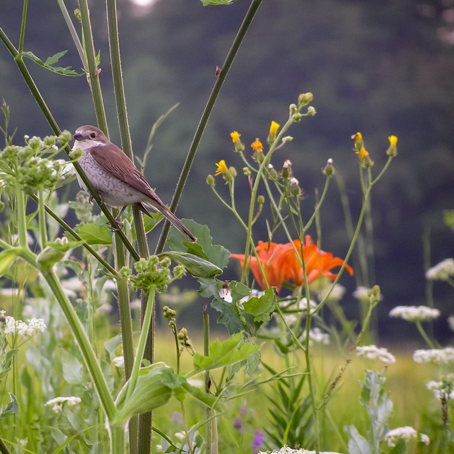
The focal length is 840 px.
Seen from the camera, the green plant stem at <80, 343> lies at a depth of 0.660 meters.
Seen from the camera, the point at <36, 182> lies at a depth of 0.654 meters.
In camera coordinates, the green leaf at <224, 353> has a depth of 0.707 meters.
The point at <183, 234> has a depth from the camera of 0.876 meters.
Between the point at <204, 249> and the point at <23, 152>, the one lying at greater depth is the point at <204, 249>.
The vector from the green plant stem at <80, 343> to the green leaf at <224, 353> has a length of 0.127 meters.
